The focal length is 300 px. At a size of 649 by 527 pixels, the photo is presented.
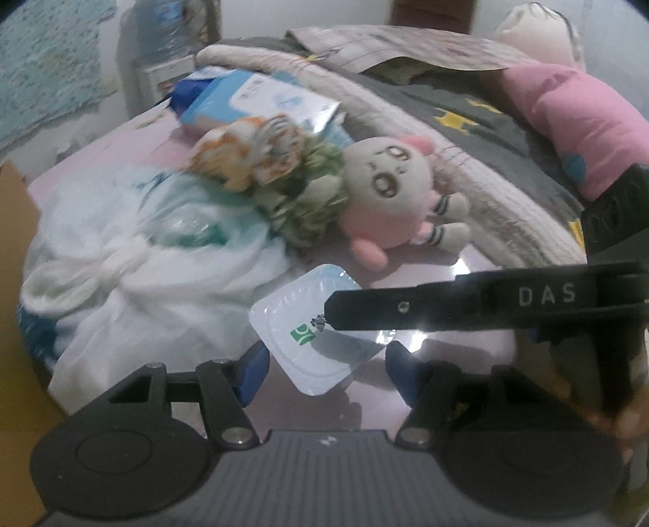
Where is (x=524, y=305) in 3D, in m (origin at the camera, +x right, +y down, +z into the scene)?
(0.068, 0.010, 0.089)

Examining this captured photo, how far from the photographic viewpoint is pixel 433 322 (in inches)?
4.60

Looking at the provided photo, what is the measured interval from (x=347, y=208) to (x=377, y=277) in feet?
0.216

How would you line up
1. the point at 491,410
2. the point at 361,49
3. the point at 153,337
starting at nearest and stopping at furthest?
the point at 491,410 < the point at 153,337 < the point at 361,49

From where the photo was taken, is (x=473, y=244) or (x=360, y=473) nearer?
(x=360, y=473)

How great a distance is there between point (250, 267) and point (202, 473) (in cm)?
15.0

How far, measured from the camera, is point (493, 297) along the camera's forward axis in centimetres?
9.8

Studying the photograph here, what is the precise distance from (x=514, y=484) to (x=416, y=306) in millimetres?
87

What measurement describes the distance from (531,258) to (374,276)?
163 millimetres

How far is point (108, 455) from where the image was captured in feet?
0.142

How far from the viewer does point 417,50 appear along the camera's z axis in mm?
467

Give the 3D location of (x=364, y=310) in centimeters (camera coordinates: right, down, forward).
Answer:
(1.7, 1.6, 13.9)

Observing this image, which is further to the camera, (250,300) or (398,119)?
(398,119)

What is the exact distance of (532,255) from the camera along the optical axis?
0.827 ft

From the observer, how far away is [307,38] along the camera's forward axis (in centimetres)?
48.7

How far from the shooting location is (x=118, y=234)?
0.465 feet

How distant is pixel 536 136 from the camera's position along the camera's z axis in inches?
16.36

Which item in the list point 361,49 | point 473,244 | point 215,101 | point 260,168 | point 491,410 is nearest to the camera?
point 491,410

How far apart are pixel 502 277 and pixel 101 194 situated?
0.222 metres

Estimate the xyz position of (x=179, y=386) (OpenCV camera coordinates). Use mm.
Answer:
(-47, 36, 85)

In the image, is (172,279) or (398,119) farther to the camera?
(398,119)

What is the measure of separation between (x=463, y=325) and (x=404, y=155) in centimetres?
17.1

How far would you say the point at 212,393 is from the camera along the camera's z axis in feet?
0.259
